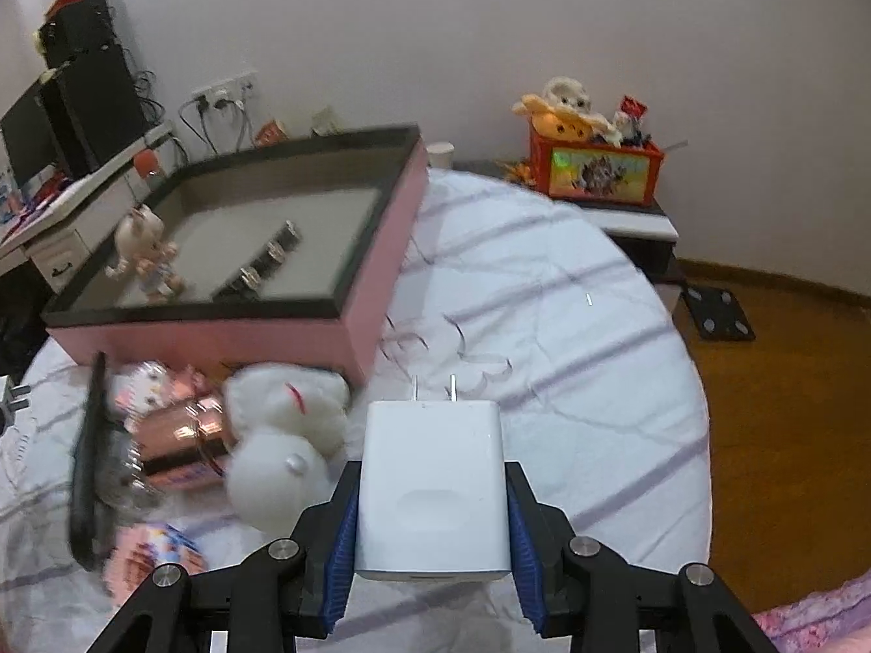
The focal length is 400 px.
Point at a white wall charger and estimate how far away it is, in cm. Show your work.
Position in the image: (435, 488)
Edge pixels: (360, 478), (505, 480)
Apparent size = sqrt((505 - 360)^2 + (480 - 478)^2) = 145 px
Real size ≈ 3.8 cm
Depth = focal length * real size / apparent size = 400 * 3.8 / 145 = 10.5 cm
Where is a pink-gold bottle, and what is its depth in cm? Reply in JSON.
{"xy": [185, 442], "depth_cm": 15.6}
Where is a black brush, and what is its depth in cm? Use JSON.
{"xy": [90, 449], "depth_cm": 15.1}
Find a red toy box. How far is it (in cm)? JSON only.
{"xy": [594, 169], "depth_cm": 83.0}
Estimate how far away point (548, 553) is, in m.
0.076
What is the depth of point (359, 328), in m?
0.195
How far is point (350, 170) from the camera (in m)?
0.338
